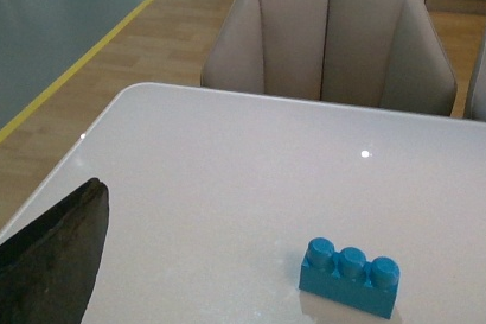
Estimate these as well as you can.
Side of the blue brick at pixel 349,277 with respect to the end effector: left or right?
Right.

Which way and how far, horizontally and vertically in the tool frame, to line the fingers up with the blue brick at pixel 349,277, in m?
Right: 0.080 metres / down: 0.302 metres.

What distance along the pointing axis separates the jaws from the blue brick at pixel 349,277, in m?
0.227 metres.

